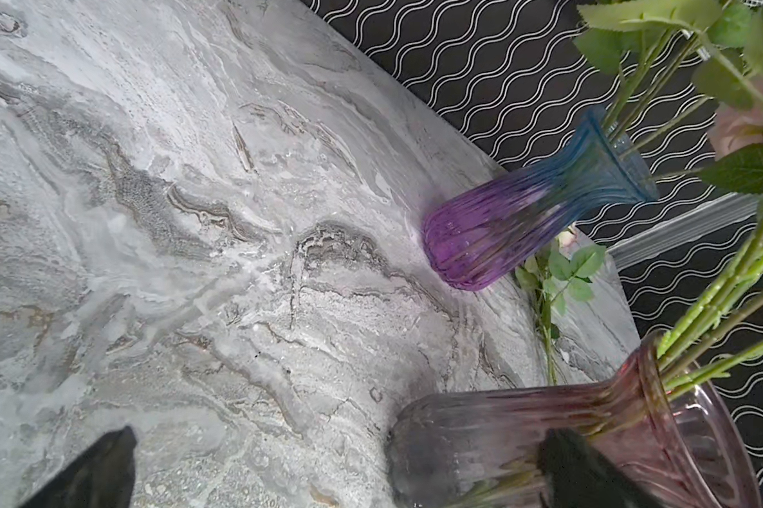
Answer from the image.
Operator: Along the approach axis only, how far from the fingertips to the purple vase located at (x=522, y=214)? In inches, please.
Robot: approx. 13.3 in
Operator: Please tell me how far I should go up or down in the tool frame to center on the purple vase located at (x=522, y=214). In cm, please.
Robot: down: 11.1 cm
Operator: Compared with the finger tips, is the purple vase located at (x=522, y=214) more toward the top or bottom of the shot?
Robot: top
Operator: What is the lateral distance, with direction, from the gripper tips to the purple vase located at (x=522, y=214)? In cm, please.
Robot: right: 18.6 cm
